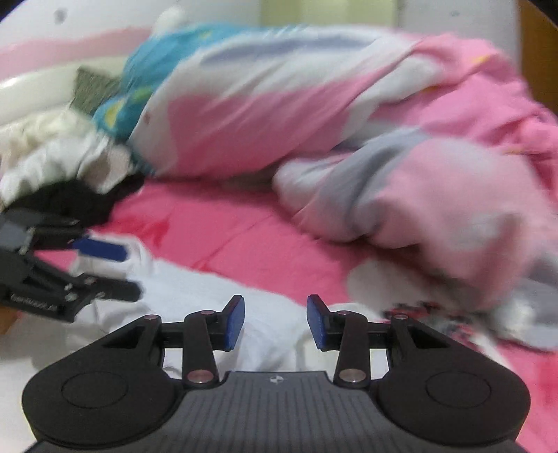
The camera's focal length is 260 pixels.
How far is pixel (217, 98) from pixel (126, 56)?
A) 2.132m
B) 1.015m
B
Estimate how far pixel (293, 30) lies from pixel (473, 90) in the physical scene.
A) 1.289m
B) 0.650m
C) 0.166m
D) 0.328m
D
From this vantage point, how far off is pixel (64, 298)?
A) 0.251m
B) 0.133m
B
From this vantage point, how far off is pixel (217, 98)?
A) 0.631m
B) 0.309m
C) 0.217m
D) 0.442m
B
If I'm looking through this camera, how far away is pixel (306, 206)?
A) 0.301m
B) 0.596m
A
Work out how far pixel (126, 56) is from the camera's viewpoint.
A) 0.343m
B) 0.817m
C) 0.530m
B
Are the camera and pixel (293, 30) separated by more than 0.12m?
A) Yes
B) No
A
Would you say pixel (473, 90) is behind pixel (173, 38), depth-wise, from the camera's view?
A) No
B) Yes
A
